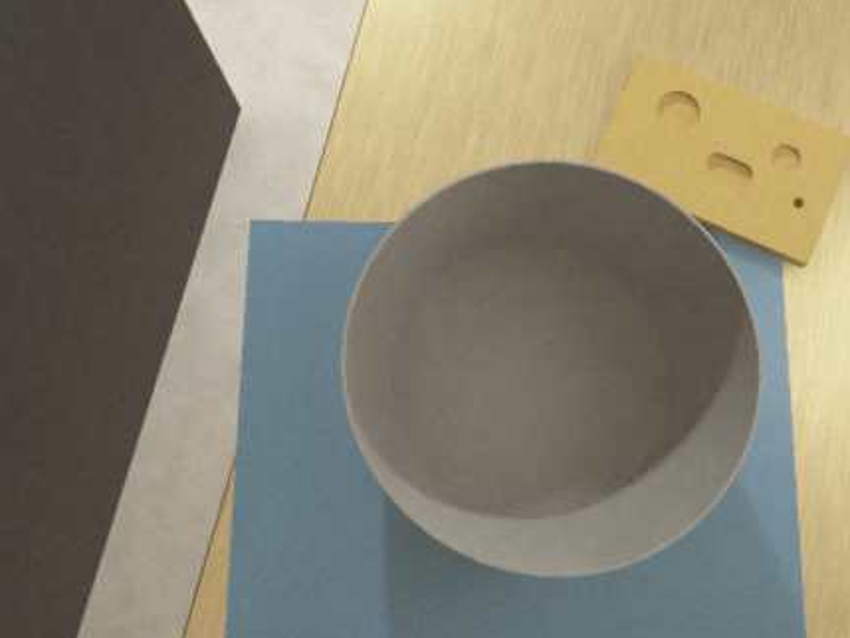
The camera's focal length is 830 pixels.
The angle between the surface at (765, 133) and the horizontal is 0 deg.
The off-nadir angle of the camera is 10 deg.
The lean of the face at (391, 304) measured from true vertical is 17 deg.
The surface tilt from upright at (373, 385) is 17 deg.
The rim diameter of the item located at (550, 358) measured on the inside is 20 centimetres.
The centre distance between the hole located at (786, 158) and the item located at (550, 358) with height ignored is 21 centimetres.
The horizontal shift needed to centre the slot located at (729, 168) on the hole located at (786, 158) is 4 centimetres.
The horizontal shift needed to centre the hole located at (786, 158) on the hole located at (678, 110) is 7 centimetres.
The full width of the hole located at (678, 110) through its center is 3 centimetres.
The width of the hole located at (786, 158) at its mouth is 2 centimetres.
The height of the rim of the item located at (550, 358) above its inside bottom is 9 centimetres.
